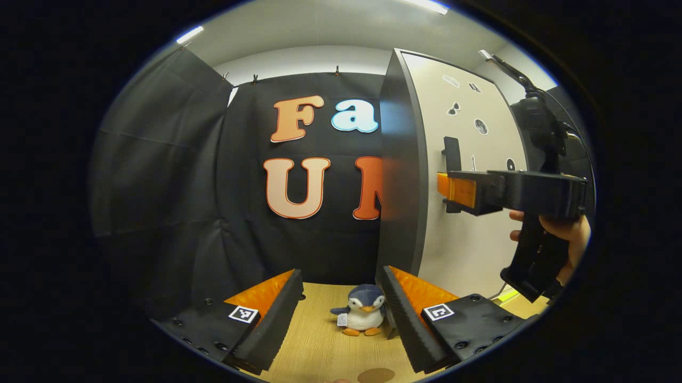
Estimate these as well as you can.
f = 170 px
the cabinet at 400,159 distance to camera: 16 inches
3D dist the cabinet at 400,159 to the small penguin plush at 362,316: 19 inches
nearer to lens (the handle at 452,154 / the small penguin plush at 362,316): The handle
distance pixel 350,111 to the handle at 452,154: 27 inches
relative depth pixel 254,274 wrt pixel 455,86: 19 inches
